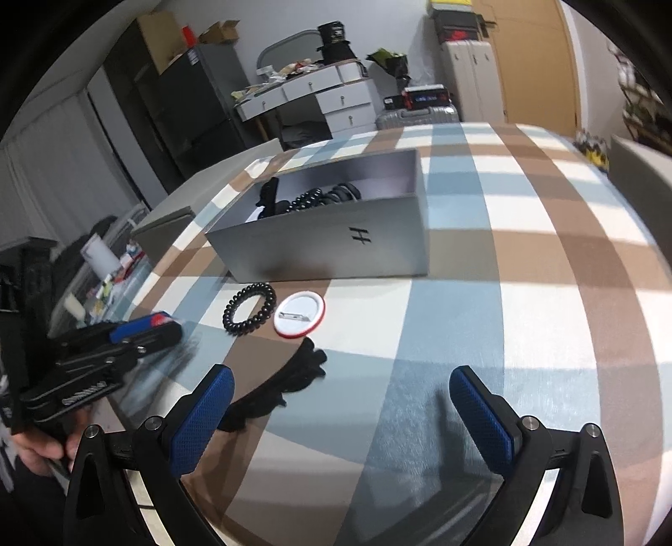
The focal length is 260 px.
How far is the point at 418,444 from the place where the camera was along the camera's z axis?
0.11 m

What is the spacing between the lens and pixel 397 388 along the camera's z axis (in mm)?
131

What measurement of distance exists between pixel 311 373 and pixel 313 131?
2037 millimetres

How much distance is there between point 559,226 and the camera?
0.17 metres

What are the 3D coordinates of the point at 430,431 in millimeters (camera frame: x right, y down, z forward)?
(43, 69, 109)

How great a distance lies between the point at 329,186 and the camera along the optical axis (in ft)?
0.81

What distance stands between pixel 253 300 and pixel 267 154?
0.53m

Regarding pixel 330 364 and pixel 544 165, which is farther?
pixel 544 165

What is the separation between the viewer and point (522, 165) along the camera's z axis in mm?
252

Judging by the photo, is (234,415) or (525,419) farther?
(234,415)

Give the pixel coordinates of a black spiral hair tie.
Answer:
[250,309]

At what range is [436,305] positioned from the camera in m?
0.16

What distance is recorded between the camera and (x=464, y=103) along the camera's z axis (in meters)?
1.10

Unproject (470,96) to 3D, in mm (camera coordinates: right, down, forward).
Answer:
(742, -1141, 1057)

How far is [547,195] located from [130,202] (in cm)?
352.7

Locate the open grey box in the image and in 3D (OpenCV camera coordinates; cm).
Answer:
[328,244], at (-1.1, -3.3, 18.0)

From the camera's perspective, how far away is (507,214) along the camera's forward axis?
198 mm

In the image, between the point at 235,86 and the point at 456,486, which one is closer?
the point at 456,486

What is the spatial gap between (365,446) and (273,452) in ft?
0.17
